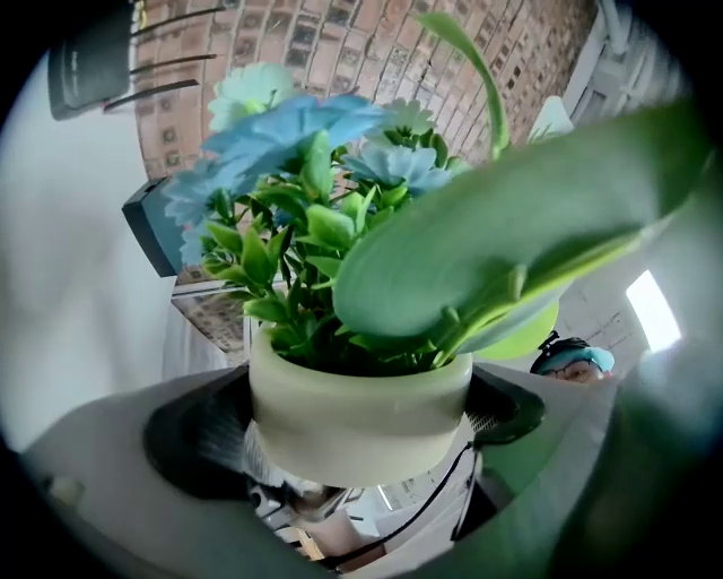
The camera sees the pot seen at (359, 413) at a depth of 5.6 centimetres.
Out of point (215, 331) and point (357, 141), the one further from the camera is point (215, 331).
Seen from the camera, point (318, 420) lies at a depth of 5.7 centimetres.
